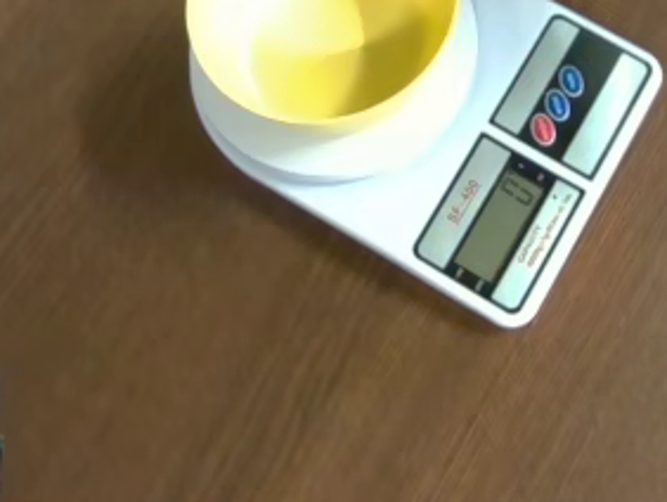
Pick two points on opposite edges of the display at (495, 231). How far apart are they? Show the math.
Real size: about 5.0 cm
Edges: (473, 271), (526, 179)
Size in pixels = sqrt((526 - 473)^2 + (271 - 179)^2) = 106 px
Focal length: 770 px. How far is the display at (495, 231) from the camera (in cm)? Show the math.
Distance = focal length * real size / size in pixels = 770 * 5.0 / 106 = 36.3 cm
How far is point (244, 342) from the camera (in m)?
0.373
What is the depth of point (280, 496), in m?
0.348
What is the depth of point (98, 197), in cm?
40.7
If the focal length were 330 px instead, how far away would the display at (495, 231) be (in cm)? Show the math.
Distance = focal length * real size / size in pixels = 330 * 5.0 / 106 = 15.6 cm
